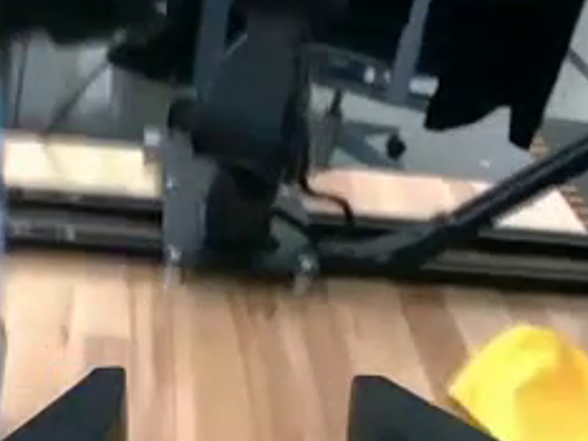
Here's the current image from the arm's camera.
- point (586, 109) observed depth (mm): 3436
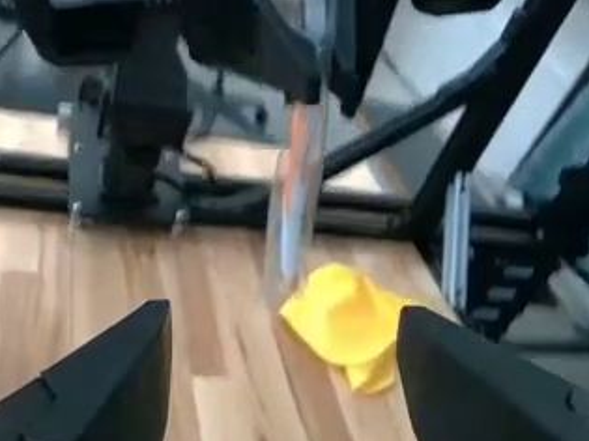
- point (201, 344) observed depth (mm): 544
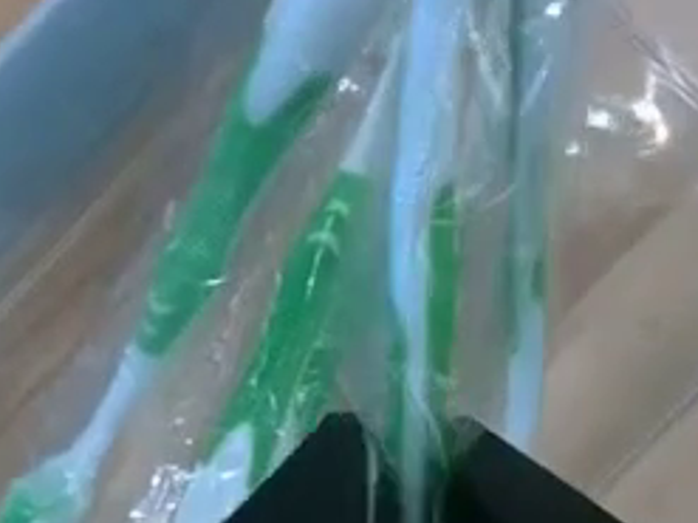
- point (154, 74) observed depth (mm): 183
